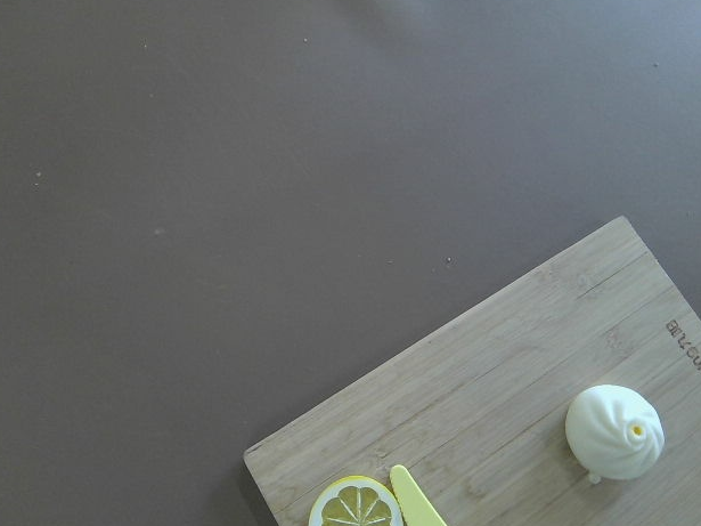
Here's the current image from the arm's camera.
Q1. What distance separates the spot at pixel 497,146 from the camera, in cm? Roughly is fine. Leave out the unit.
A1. 43

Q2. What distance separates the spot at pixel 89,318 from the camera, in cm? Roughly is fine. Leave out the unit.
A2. 35

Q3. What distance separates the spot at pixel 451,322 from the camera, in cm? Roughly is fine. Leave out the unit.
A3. 37

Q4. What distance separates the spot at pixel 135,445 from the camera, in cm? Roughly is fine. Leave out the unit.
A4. 33

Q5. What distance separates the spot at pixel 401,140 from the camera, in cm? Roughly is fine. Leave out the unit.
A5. 42

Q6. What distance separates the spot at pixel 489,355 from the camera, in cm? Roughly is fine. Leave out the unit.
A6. 36

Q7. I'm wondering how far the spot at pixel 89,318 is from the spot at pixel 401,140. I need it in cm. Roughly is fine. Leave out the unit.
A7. 26

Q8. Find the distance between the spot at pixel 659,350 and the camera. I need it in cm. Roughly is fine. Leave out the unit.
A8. 38

